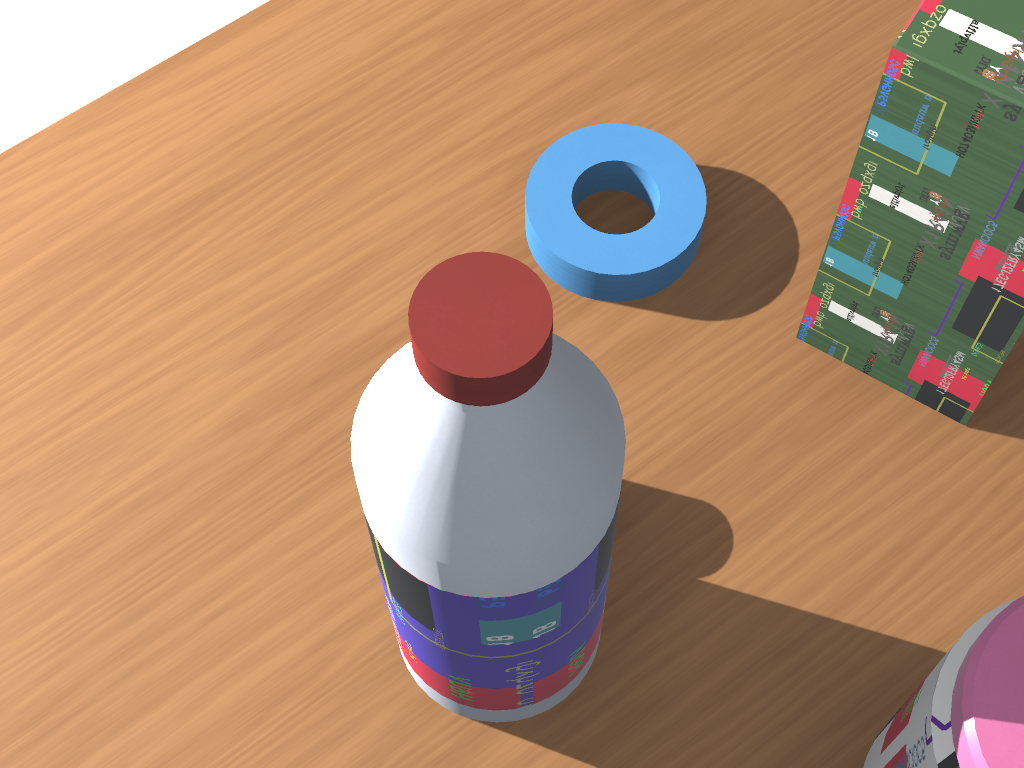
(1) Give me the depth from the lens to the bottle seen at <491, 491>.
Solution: About 338 millimeters from the camera.
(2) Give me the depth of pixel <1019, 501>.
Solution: About 511 millimeters from the camera.
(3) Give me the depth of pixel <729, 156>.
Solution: About 576 millimeters from the camera.
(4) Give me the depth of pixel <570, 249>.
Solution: About 536 millimeters from the camera.
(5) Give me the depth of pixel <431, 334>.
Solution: About 309 millimeters from the camera.
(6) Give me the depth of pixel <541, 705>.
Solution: About 472 millimeters from the camera.
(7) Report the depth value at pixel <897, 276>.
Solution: 476 millimeters or so.
